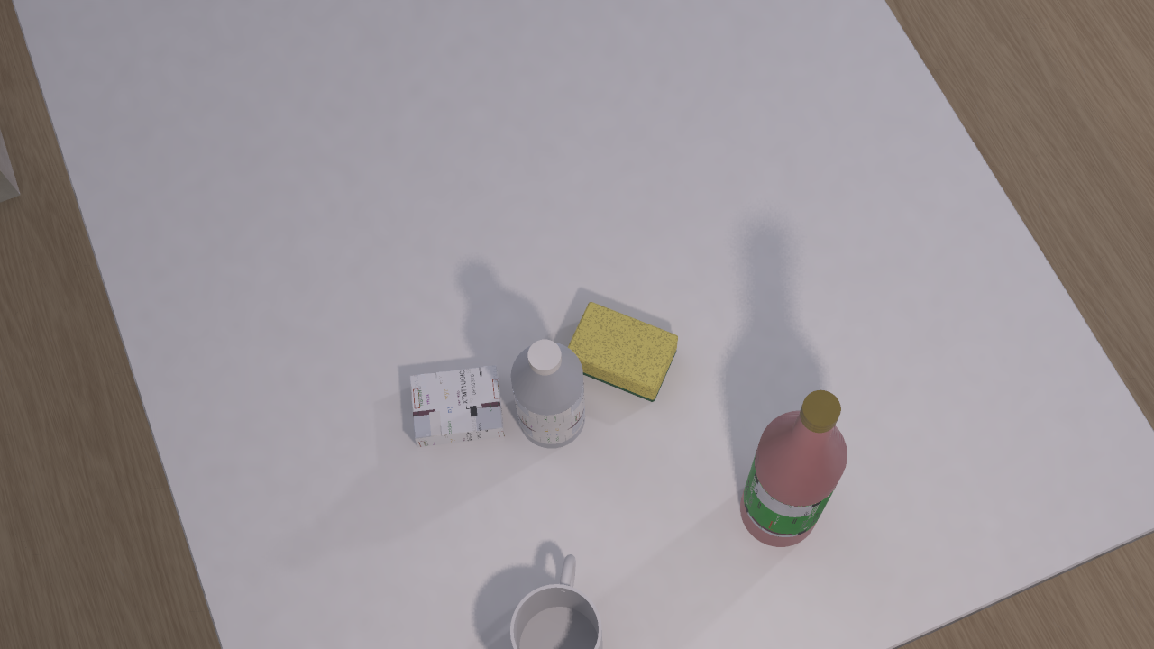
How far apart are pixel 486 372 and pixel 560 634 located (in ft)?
0.879

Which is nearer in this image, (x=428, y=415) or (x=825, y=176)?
(x=428, y=415)

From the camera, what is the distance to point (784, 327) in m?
1.435

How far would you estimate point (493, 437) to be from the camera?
1394 mm

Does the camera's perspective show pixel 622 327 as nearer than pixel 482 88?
Yes

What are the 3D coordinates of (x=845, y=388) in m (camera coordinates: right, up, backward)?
(0.273, -0.065, -1.408)

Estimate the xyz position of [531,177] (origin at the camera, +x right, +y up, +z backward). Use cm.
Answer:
(-5.0, 16.1, -151.1)

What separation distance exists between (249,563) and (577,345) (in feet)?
1.267

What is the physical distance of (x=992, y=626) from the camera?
202.0cm

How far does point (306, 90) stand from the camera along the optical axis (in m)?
1.560

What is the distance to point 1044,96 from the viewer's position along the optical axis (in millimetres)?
2362

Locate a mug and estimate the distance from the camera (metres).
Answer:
(557, 617), 1.321 metres

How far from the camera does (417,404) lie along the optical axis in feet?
4.531

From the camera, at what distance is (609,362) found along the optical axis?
54.44 inches

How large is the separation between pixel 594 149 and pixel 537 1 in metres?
0.207

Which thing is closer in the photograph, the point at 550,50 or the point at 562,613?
the point at 562,613

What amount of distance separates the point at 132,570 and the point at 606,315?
1.043 metres

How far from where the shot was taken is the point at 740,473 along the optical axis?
137.6 cm

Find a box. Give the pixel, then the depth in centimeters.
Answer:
(456, 406), 137.9 centimeters
